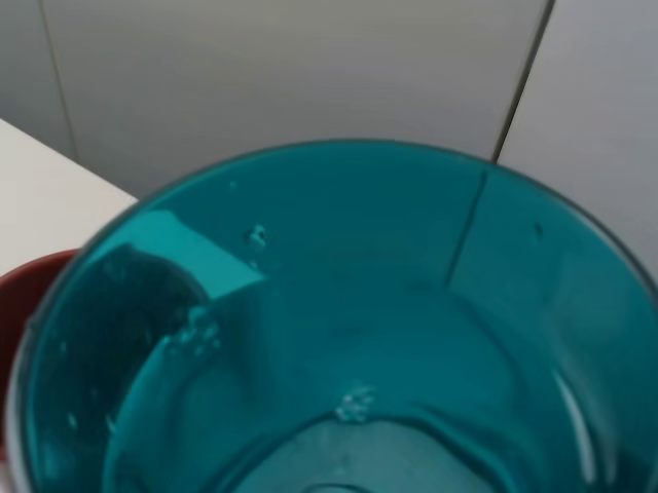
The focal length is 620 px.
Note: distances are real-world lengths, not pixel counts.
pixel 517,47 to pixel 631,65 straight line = 57 millimetres.
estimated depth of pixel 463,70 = 361 millimetres.
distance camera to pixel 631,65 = 316 millimetres.
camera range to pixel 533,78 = 344 millimetres.
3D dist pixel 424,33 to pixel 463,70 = 31 millimetres.
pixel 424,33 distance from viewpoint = 360 millimetres.
